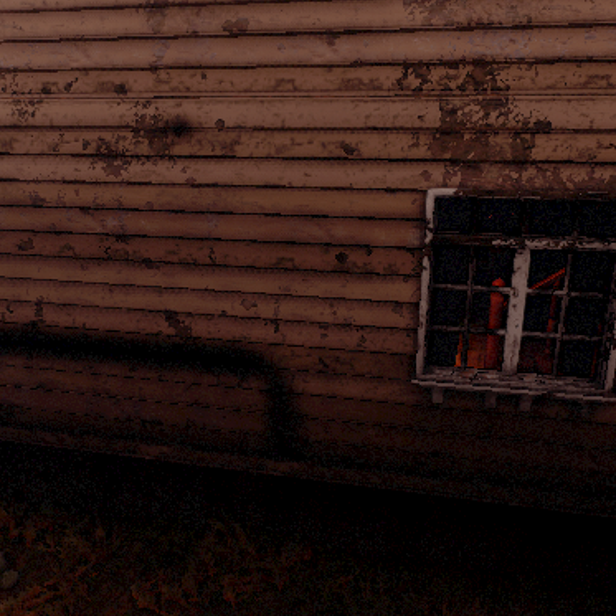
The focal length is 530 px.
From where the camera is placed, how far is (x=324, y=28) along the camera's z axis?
11.7 feet

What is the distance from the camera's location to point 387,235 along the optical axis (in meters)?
3.93

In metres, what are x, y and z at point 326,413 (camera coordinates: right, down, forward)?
(0.15, 0.87, 4.49)

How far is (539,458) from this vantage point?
14.0ft

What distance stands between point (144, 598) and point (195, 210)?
124 inches

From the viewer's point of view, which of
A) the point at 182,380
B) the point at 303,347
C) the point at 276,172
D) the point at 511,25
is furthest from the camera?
the point at 182,380

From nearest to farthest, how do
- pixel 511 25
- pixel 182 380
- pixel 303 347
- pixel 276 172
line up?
pixel 511 25 → pixel 276 172 → pixel 303 347 → pixel 182 380

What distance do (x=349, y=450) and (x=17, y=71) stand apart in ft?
13.4

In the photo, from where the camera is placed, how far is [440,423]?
14.2 feet

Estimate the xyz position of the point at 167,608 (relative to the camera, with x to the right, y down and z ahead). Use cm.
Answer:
(-114, 242, 446)

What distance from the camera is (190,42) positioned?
376cm

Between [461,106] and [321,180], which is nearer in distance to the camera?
[461,106]

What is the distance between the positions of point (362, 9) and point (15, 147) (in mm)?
2977

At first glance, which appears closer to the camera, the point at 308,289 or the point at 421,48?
the point at 421,48

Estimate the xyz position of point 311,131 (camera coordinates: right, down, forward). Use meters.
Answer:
(0.02, -1.31, 3.80)

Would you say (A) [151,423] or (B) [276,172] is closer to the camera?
(B) [276,172]

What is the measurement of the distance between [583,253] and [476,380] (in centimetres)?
123

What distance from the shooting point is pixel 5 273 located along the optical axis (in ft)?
15.3

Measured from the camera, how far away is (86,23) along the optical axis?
12.6 feet

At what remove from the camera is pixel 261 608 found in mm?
4473

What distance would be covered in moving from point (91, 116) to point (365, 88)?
2152mm

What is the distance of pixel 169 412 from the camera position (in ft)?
15.7

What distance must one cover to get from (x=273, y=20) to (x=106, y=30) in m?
1.29
